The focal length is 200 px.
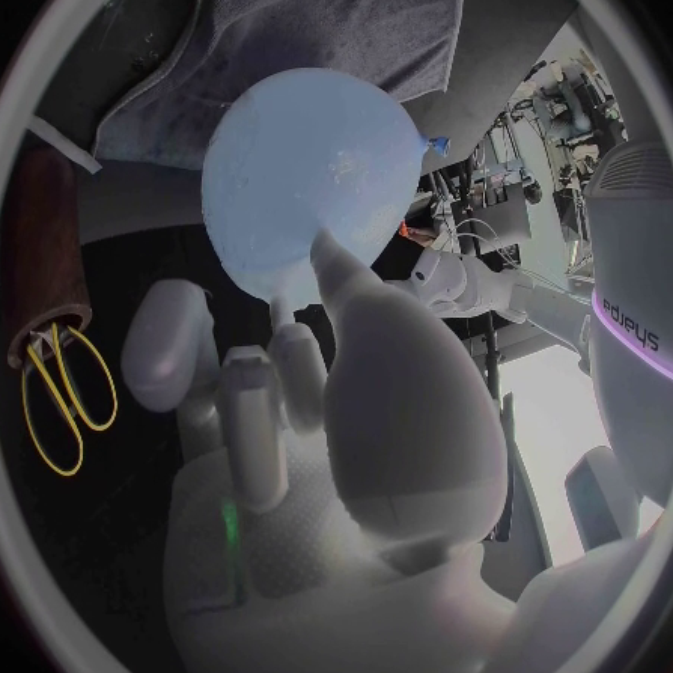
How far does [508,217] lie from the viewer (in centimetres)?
96.4

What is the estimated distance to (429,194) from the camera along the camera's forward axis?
1260mm

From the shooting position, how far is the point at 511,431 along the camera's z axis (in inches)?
17.23

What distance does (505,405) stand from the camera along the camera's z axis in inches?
19.42

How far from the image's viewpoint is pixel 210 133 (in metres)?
0.143

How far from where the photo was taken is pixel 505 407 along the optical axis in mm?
492
